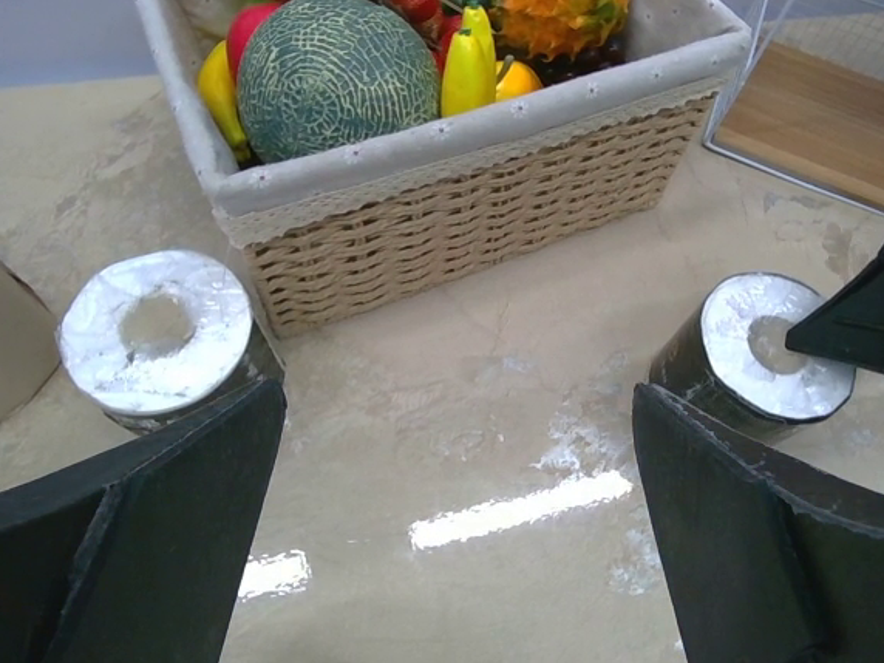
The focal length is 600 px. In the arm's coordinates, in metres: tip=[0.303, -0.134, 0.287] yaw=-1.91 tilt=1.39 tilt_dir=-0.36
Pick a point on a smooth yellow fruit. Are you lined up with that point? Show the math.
Smooth yellow fruit: pixel (217, 85)
Where the gripper would land if it went straight down: (429, 562)
Error right in the image ≈ -0.165 m
Error up in the image ≈ 0.295 m
Image right, in the arm's axes = (cos(yaw), sin(yaw)) = (cos(-1.91), sin(-1.91)) = (-0.333, -0.943)
Image up, in the arm's axes = (-sin(yaw), cos(yaw)) = (0.943, -0.333)
Move = error right × image right + error up × image up = -0.165 × (-0.333, -0.943) + 0.295 × (0.943, -0.333) = (0.333, 0.057) m
Goal = tip + move = (0.303, -0.134) + (0.333, 0.057) = (0.636, -0.077) m
Distance to move = √(0.333² + 0.057²) = 0.338 m
Lined up (within 0.02 m)? 0.338 ≥ 0.02, so no
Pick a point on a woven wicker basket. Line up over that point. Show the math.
Woven wicker basket: pixel (346, 231)
Where the gripper would land if it went straight down: (429, 562)
Error right in the image ≈ -0.060 m
Error up in the image ≈ 0.170 m
Image right, in the arm's axes = (cos(yaw), sin(yaw)) = (cos(-1.91), sin(-1.91)) = (-0.333, -0.943)
Image up, in the arm's axes = (-sin(yaw), cos(yaw)) = (0.943, -0.333)
Move = error right × image right + error up × image up = -0.060 × (-0.333, -0.943) + 0.170 × (0.943, -0.333) = (0.180, 0.000) m
Goal = tip + move = (0.303, -0.134) + (0.180, 0.000) = (0.483, -0.134) m
Distance to move = √(0.180² + 0.000²) = 0.180 m
Lined up before the move (within 0.02 m)? 0.180 ≥ 0.02, so no
